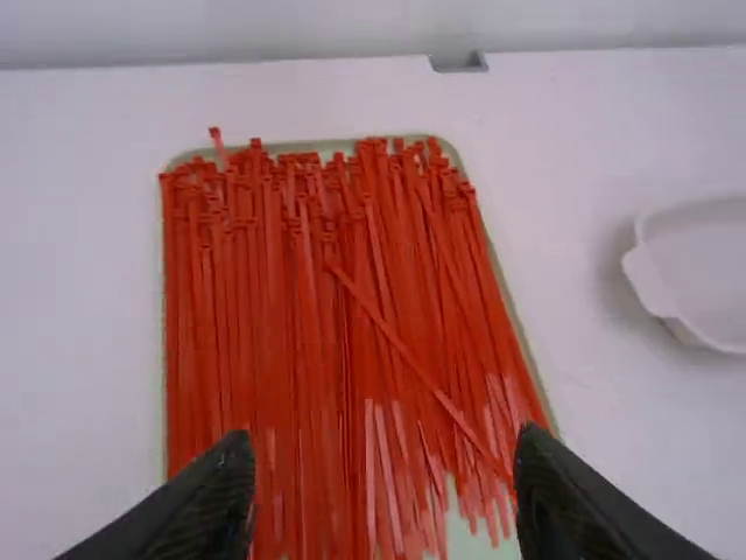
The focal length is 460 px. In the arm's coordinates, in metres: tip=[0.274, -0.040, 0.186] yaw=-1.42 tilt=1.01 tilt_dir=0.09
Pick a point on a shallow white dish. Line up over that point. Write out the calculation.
Shallow white dish: at (684, 268)
Going straight down, the gripper lands at: (351, 523)
Gap right in the image ≈ 0.294 m
Gap up in the image ≈ 0.203 m
Image right, in the arm's axes = (cos(yaw), sin(yaw)) = (cos(-1.42), sin(-1.42)) = (0.150, -0.989)
Image up, in the arm's axes = (-sin(yaw), cos(yaw)) = (0.989, 0.150)
Move = gap right · image right + gap up · image up = 0.294 · (0.150, -0.989) + 0.203 · (0.989, 0.150) = (0.245, -0.260) m
Target = tip + move = (0.274, -0.040) + (0.245, -0.260) = (0.519, -0.300) m
Distance to move = √(0.245² + (-0.260)²) = 0.357 m
Already lined up (within 0.02 m)? 0.357 ≥ 0.02, so no
